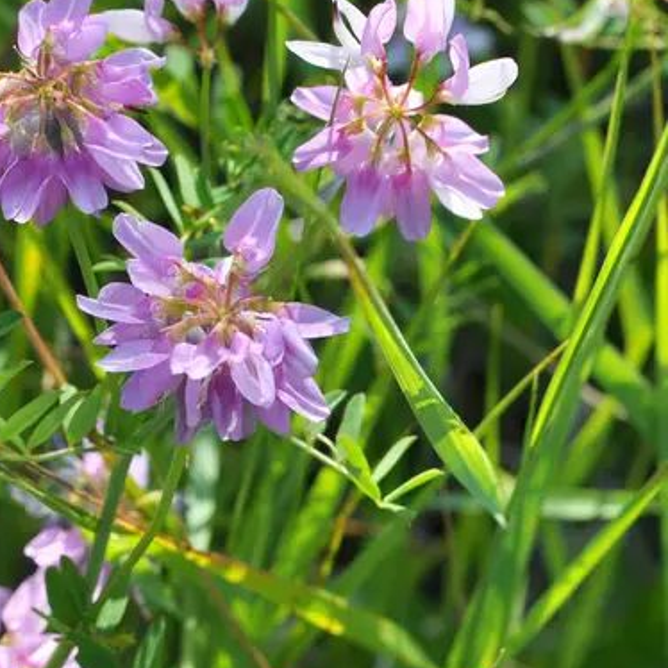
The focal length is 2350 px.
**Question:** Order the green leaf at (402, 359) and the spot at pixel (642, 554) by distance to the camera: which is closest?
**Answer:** It's the green leaf at (402, 359).

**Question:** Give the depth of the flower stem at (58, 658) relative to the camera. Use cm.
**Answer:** The depth is 25.2 centimetres.

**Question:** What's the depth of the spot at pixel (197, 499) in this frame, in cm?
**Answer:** About 30.1 centimetres.

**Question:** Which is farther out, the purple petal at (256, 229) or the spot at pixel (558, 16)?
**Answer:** That would be the spot at pixel (558, 16).

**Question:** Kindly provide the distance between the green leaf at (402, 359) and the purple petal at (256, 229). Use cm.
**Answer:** The distance is about 2.8 centimetres.

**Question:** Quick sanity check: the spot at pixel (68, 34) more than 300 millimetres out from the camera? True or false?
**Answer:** False.

